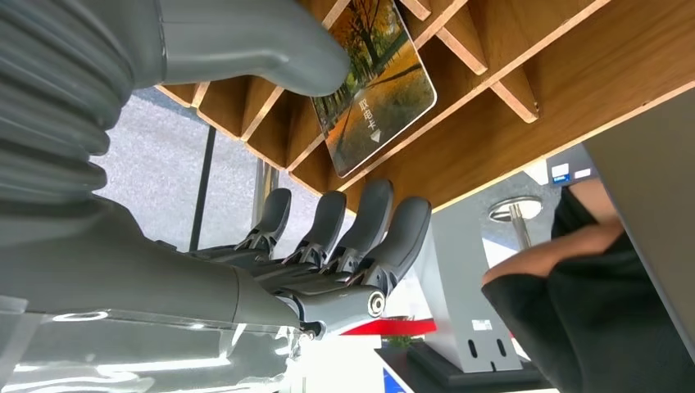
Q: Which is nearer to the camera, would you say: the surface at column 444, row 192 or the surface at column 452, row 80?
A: the surface at column 452, row 80
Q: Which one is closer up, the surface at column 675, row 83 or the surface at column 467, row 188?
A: The surface at column 675, row 83 sits closer.
